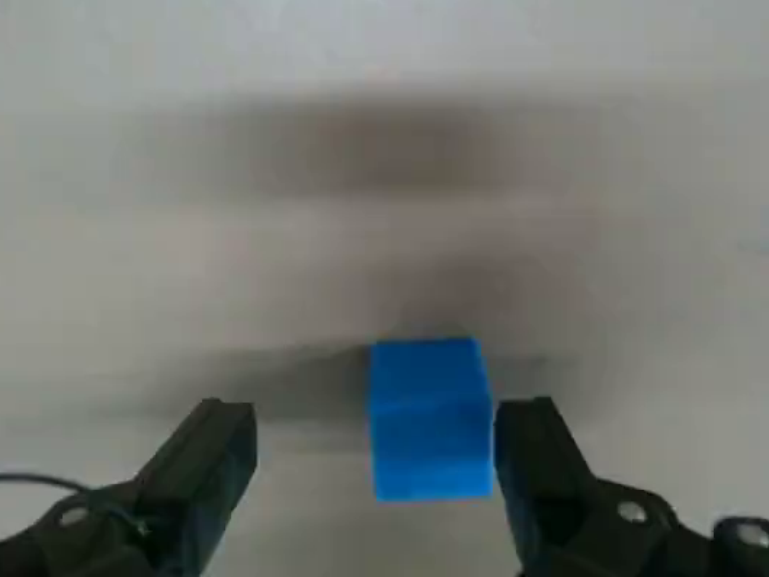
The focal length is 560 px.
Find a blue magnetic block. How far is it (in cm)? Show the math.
Location: (431, 417)
Endpoints: (427, 340), (434, 499)
Span in the image = √((434 − 427)² + (499 − 340)²) = 159 px
Actual span ≈ 4.7 cm
Distance from the camera = focal length × actual span / span in the image = 560 × 4.7 / 159 = 16.6 cm
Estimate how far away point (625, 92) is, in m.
0.164
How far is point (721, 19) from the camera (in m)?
0.158
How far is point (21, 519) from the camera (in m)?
0.205
